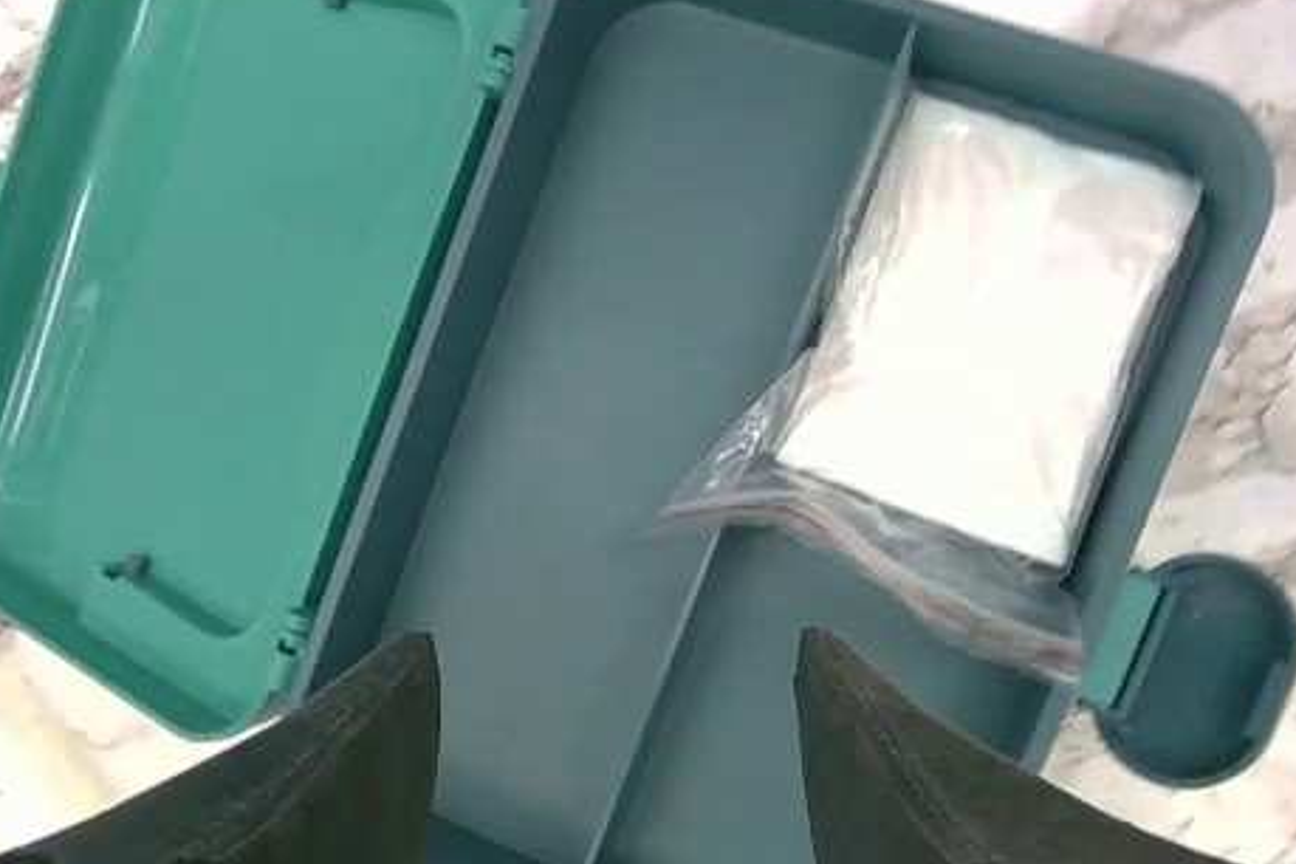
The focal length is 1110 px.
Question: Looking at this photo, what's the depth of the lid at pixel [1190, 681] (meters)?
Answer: The lid at pixel [1190, 681] sits about 0.227 metres away.

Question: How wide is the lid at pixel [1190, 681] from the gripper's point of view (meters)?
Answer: Somewhere near 0.038 metres.

